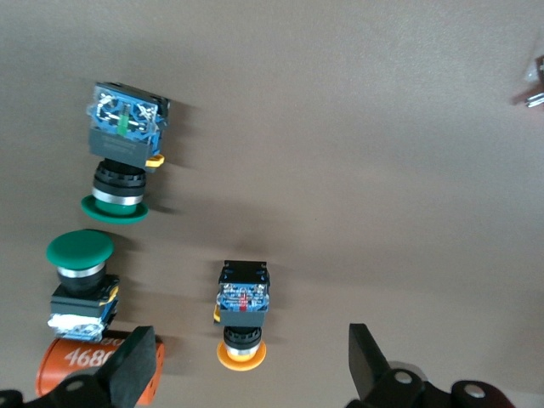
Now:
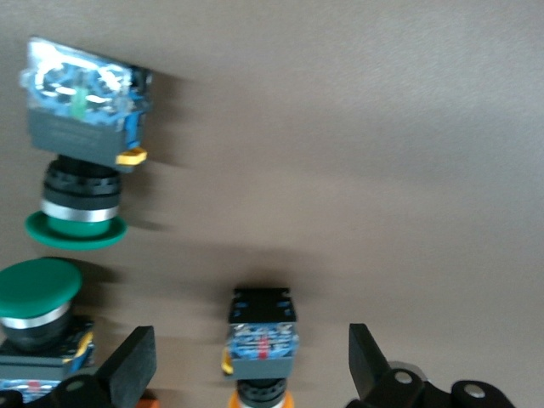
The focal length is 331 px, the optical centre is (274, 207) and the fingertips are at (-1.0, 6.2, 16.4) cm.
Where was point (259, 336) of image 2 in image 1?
[240, 293]
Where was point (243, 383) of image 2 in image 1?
[228, 330]
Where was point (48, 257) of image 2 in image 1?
[88, 229]
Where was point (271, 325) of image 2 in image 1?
[250, 286]
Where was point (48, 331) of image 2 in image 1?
[90, 281]
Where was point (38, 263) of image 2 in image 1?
[82, 233]
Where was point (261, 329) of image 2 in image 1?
[242, 288]
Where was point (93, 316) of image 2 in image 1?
[119, 275]
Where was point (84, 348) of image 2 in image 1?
[112, 297]
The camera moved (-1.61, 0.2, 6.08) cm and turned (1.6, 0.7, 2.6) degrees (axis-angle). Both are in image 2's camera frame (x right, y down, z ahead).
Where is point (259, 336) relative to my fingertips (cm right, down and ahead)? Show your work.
In image 1: (240, 293)
Lens distortion: small
With the camera's turn undone = (240, 293) rotated by (-1.6, -0.7, -2.6) degrees = (240, 305)
Shift in y = 305 − 336 = -31 px
Pixels from centre = 305 − 207 = 98 px
Depth = (focal length × move down − pixels from centre × move ahead) ÷ shift = (331 × 0.2 − 98 × 6.08) ÷ (-31) = (66.2 − 595.84) ÷ (-31) = -529.64 ÷ (-31) = 17.1 cm
Right of the camera = (x − centre x) × depth ÷ focal length = (259 − 274) × 17.1 ÷ 331 = -0.8 cm
Down from the camera = (y − centre y) × depth ÷ focal length = (336 − 207) × 17.1 ÷ 331 = 6.7 cm
Offset = (right, down, depth) − fingertips = (-0.8, 6.7, 17.1) − (-1.0, 6.2, 16.4) = (0.2, 0.5, 0.7) cm
Between the fingers? maybe
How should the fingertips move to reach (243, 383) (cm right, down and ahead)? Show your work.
In image 1: (228, 330)
Lens distortion: small
With the camera's turn undone = (228, 330) rotated by (-1.6, -0.7, -2.6) degrees = (229, 343)
Shift in y = 343 − 383 = -40 px
Pixels from centre = 343 − 207 = 136 px
Depth = (focal length × move down − pixels from centre × move ahead) ÷ shift = (331 × 0.2 − 136 × 6.08) ÷ (-40) = (66.2 − 826.88) ÷ (-40) = -760.68 ÷ (-40) = 19.0 cm
Right of the camera = (x − centre x) × depth ÷ focal length = (243 − 274) × 19.0 ÷ 331 = -1.8 cm
Down from the camera = (y − centre y) × depth ÷ focal length = (383 − 207) × 19.0 ÷ 331 = 10.1 cm
Offset = (right, down, depth) − fingertips = (-1.8, 10.1, 19.0) − (-1.0, 6.2, 16.4) = (-0.8, 3.9, 2.6) cm
Between the fingers? no
